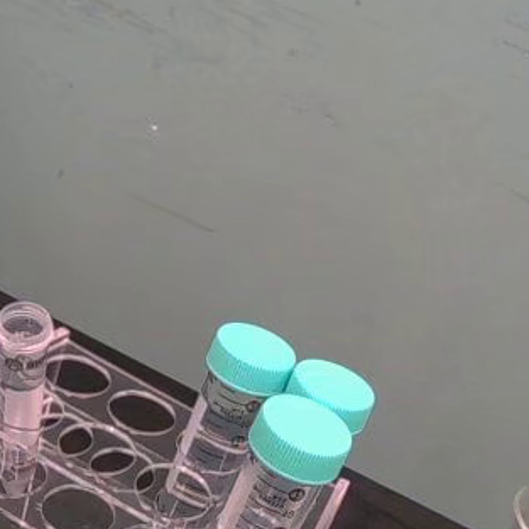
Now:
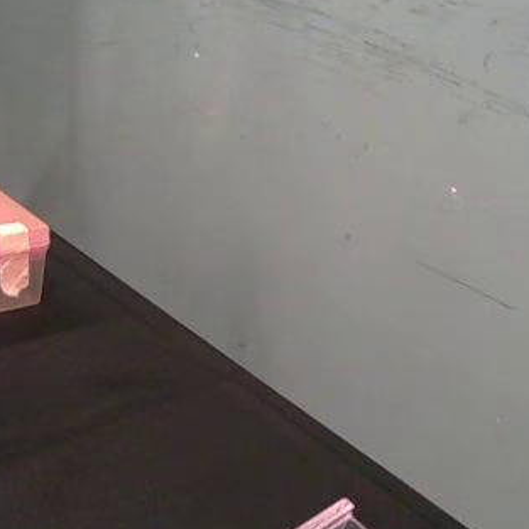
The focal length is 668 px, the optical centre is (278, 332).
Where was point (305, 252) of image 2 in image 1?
[19, 188]
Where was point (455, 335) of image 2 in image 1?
[165, 257]
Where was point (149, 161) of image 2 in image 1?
out of view
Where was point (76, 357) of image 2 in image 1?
out of view
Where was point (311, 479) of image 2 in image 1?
hidden
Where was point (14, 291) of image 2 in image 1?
out of view
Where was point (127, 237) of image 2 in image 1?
out of view
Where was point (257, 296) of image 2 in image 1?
out of view
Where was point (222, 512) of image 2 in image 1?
out of view
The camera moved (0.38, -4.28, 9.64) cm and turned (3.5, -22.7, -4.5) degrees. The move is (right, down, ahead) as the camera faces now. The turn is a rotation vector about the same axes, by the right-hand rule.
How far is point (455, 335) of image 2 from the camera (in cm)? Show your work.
Match in image 1: (165, 257)
Lens distortion: small
With the camera's turn undone = (165, 257) rotated by (-3.5, 22.7, 4.5) degrees = (438, 300)
Parallax in y = 300 - 335 = -35 px
Pixels from centre = 300 - 332 = -32 px
Depth = (focal length × move down - pixels from centre × move ahead) / parallax = (668 × (-4.28) - (-32) × 9.64) / (-35) = (-2859.04 - (-308.48)) / (-35) = -2550.56 / (-35) = 72.9 cm
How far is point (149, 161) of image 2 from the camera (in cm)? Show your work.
Match in image 1: out of view, so can't triangulate
Estimated depth ≈ 93.0 cm
